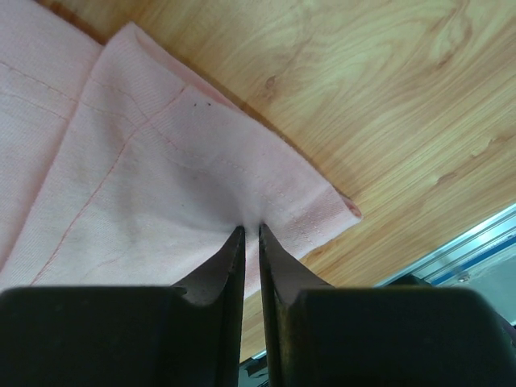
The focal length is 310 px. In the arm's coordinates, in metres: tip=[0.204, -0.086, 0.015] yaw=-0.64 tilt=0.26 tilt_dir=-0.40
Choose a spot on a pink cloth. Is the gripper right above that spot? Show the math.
Pink cloth: pixel (135, 168)
Going straight down, the gripper lands at: (249, 227)
Gap right in the picture ≈ -0.042 m
Gap up in the picture ≈ 0.048 m
Picture right, in the arm's axes = (cos(yaw), sin(yaw)) = (cos(-0.64), sin(-0.64)) = (0.802, -0.597)
Picture up, in the arm's axes = (-sin(yaw), cos(yaw)) = (0.597, 0.802)
Move = gap right × picture right + gap up × picture up = -0.042 × (0.802, -0.597) + 0.048 × (0.597, 0.802) = (-0.005, 0.064) m
Target = tip + move = (0.204, -0.086) + (-0.005, 0.064) = (0.199, -0.022) m
Length of the move = √((-0.005)² + 0.064²) = 0.064 m
Lined up (within 0.02 m)? 0.064 ≥ 0.02, so no
